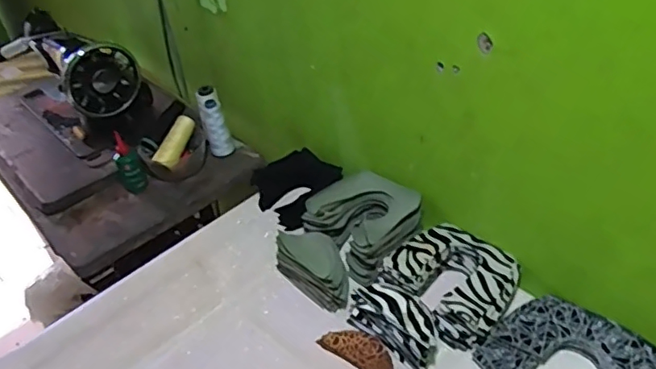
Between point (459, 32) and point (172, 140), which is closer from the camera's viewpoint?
point (459, 32)

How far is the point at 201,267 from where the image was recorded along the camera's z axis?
2.882ft

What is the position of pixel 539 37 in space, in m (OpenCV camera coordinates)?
(0.217, -0.151, 0.580)

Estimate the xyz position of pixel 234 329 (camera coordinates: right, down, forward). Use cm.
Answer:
(-12.9, 20.0, 77.9)

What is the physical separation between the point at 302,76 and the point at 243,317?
427mm

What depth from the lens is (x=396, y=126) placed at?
2.712 feet

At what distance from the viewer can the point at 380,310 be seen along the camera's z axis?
699 mm

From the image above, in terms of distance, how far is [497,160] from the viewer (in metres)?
0.698

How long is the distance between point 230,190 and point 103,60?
1.107 feet

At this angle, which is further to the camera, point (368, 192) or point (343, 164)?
point (343, 164)

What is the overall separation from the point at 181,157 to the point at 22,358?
17.23 inches

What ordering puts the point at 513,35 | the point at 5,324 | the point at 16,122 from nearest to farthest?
the point at 513,35 → the point at 16,122 → the point at 5,324

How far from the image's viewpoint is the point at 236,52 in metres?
1.124

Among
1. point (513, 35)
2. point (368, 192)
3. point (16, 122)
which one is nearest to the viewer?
point (513, 35)

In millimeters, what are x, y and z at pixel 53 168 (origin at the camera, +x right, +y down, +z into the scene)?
(-560, -32, 1154)

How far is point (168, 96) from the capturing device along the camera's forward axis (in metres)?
1.255

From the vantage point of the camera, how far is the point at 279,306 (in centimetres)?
80.1

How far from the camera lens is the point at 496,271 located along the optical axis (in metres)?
0.748

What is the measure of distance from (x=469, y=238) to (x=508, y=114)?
21.8 cm

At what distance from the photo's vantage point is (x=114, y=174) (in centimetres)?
108.0

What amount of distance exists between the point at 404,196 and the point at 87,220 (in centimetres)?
57.5

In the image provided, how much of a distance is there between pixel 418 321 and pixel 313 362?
14.9 cm

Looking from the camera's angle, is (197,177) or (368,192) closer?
(368,192)
